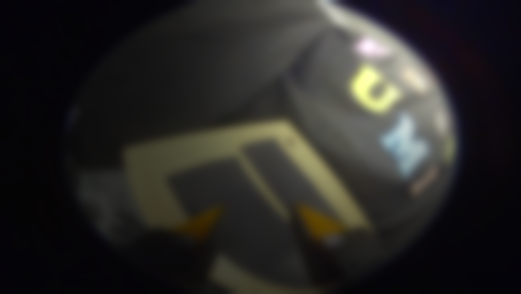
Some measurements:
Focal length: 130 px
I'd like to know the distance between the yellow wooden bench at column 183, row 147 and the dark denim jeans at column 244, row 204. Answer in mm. About 285 mm
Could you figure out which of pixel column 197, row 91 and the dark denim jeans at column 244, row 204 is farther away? Pixel column 197, row 91
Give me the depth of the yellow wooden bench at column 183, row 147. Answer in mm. About 379 mm
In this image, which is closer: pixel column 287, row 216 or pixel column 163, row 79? Pixel column 287, row 216
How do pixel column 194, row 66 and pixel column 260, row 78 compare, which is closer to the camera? Pixel column 194, row 66
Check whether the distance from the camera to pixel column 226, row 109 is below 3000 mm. Yes
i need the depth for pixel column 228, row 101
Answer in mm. About 1087 mm
